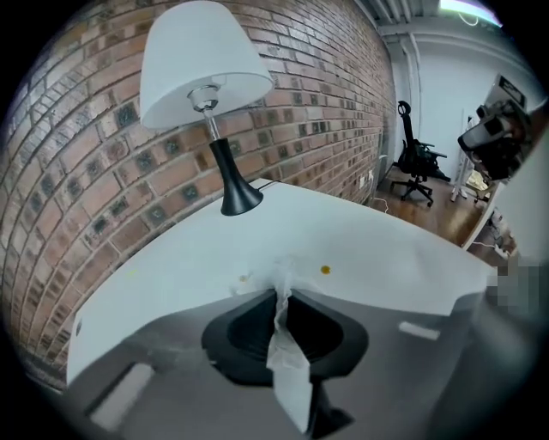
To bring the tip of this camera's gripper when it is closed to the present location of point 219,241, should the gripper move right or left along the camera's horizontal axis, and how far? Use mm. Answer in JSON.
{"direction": "left", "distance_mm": 100}

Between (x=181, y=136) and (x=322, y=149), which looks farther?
(x=322, y=149)

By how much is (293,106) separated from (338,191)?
21.80 inches

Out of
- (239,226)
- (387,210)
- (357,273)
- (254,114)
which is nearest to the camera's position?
(357,273)

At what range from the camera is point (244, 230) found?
0.200 meters

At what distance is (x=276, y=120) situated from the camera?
353 mm

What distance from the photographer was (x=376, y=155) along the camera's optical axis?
1070 mm

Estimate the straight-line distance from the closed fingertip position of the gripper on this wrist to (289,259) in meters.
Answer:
0.036

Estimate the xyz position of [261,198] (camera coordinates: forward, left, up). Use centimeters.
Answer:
(26.5, 3.5, 5.2)

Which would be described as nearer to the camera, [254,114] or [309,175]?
[254,114]

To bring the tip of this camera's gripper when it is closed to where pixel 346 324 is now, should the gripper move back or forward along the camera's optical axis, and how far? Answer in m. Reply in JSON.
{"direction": "back", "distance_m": 0.060}

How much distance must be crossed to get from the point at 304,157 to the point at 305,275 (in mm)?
491

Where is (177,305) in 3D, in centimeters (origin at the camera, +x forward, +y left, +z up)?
(11.7, 11.9, -9.7)

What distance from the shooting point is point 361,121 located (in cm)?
68.3

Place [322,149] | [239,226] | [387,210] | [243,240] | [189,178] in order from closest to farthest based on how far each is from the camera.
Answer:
[243,240]
[239,226]
[189,178]
[322,149]
[387,210]

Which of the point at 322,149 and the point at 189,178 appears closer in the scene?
the point at 189,178

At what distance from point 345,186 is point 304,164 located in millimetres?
463

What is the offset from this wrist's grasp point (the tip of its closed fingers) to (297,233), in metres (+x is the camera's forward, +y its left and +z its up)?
(0.062, -0.018, 0.041)

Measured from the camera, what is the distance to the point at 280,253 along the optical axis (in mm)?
151

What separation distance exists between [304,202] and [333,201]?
51mm

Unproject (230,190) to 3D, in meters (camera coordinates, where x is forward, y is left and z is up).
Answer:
(0.240, 0.092, 0.066)

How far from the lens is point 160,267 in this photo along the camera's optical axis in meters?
0.173

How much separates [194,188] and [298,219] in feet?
0.909

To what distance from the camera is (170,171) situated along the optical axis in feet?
0.786

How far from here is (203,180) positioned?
11.81 inches

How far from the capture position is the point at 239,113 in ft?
0.923

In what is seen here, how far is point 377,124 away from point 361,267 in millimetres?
1570
